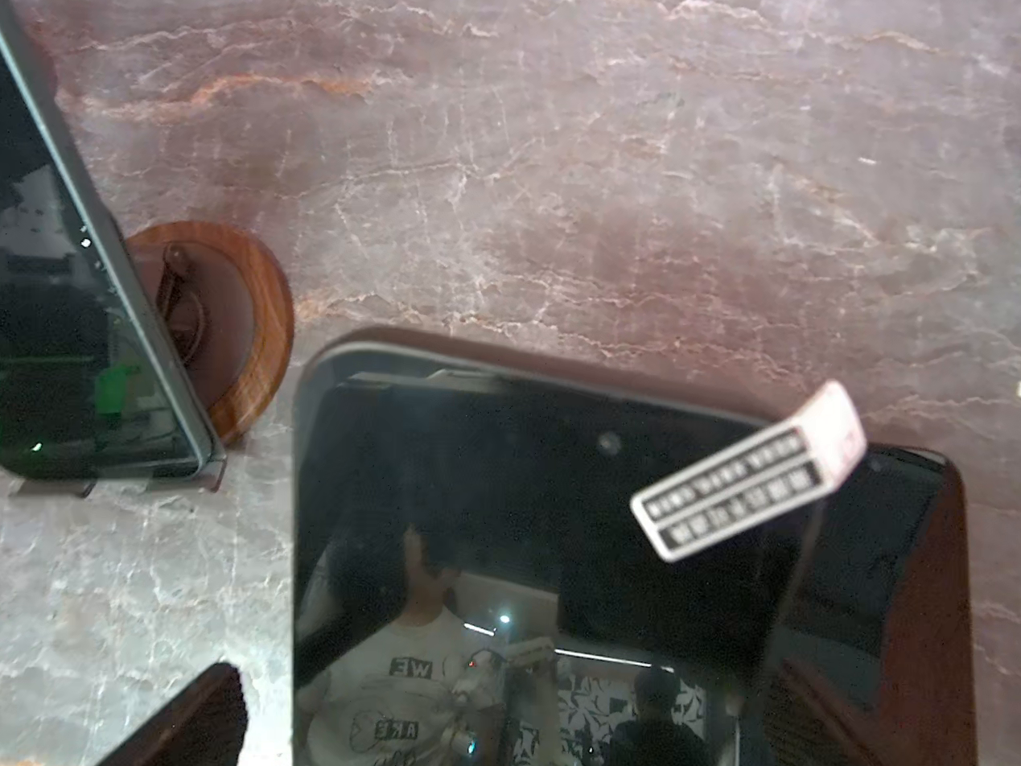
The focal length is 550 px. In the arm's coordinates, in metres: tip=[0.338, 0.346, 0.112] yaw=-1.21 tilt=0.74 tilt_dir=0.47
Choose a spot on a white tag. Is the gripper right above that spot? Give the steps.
White tag: at (782, 468)
Spot straight below the gripper: (490, 696)
Offset right in the picture ≈ 0.040 m
Offset up in the picture ≈ 0.032 m
Picture right, in the arm's axes = (cos(yaw), sin(yaw)) = (cos(-1.21), sin(-1.21)) = (0.353, -0.936)
Picture up, in the arm's axes = (-sin(yaw), cos(yaw)) = (0.936, 0.353)
Move = offset right × picture right + offset up × picture up = 0.040 × (0.353, -0.936) + 0.032 × (0.936, 0.353) = (0.044, -0.026) m
Target = tip + move = (0.338, 0.346) + (0.044, -0.026) = (0.382, 0.320) m
Distance to move = √(0.044² + (-0.026)²) = 0.051 m
Lined up (within 0.02 m)? 0.051 ≥ 0.02, so no
